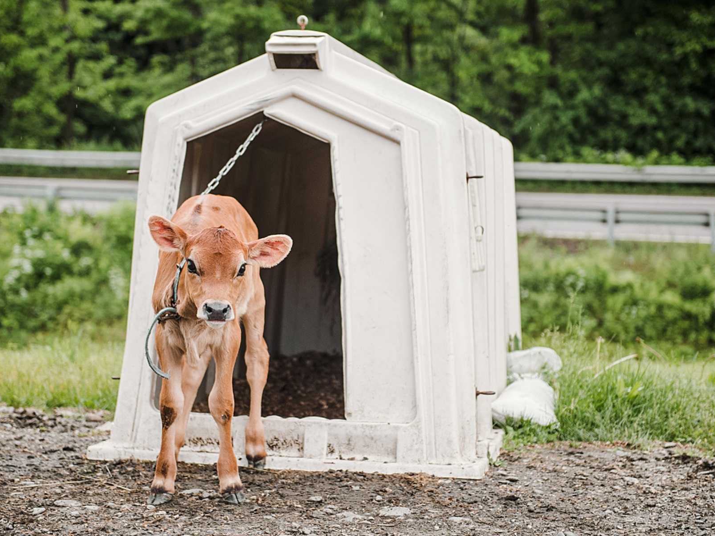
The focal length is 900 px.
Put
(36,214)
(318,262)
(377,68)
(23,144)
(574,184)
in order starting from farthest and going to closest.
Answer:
(23,144)
(574,184)
(36,214)
(318,262)
(377,68)

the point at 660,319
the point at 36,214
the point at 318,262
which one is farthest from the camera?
the point at 36,214

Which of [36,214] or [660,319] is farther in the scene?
[36,214]

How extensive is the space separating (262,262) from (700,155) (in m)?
16.4

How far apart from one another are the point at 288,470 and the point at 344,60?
7.54 ft

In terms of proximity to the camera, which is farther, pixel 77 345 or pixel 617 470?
pixel 77 345

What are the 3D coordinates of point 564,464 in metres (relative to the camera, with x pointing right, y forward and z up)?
(1.17, 5.10, -1.11)

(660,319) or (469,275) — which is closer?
(469,275)

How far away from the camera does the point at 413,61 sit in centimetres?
2047

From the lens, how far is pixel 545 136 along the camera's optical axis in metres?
18.9

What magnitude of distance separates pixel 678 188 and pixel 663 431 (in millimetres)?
11957

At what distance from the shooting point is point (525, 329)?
1077 cm

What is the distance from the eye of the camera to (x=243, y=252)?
405 cm

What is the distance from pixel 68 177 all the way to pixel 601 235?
36.3ft

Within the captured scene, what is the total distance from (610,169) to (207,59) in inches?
400

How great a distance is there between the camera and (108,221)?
12.3 m

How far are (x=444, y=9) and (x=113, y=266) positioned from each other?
37.8 feet

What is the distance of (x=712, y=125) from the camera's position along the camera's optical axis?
61.9ft

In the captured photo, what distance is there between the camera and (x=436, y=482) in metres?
4.62

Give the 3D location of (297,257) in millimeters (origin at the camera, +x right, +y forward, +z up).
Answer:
(-481, 7204, 84)

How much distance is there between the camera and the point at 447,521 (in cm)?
406

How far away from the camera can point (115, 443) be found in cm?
510

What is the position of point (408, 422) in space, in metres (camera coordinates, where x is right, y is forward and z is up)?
(0.27, 4.84, -0.83)
